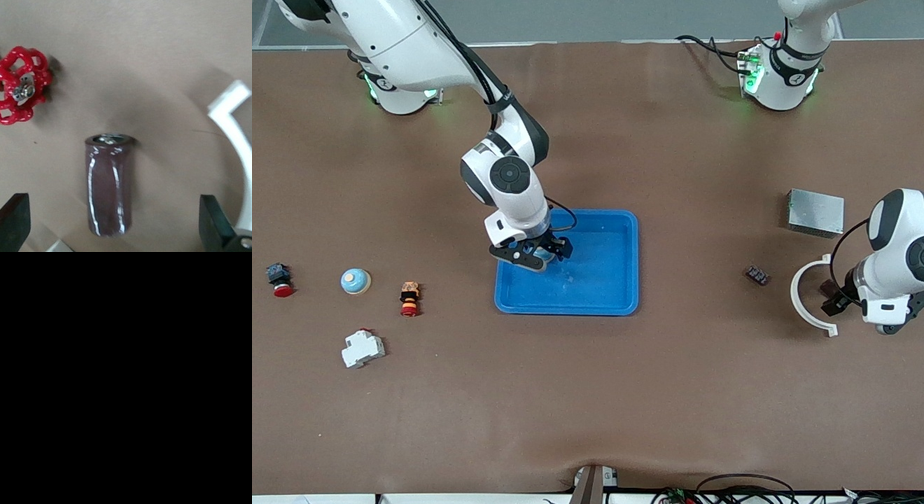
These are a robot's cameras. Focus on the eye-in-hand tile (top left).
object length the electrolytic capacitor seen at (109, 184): 6.5 centimetres
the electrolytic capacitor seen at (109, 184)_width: 3.1 centimetres
